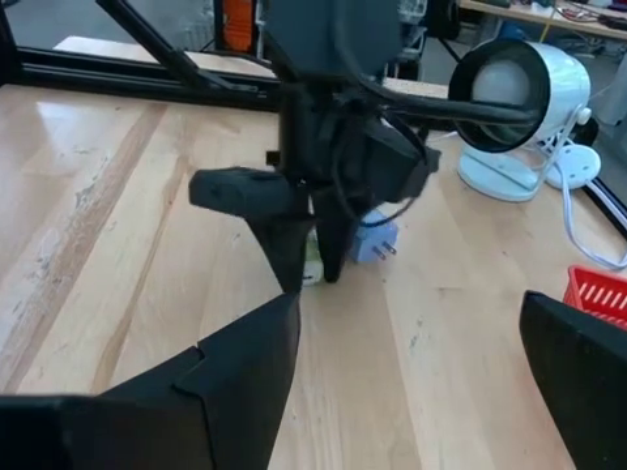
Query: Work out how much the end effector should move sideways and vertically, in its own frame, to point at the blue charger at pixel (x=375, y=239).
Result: 5 mm to the left, then 73 mm down.
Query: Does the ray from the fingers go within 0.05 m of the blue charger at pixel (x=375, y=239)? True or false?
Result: False.
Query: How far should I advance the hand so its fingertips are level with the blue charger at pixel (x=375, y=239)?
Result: Around 236 mm.
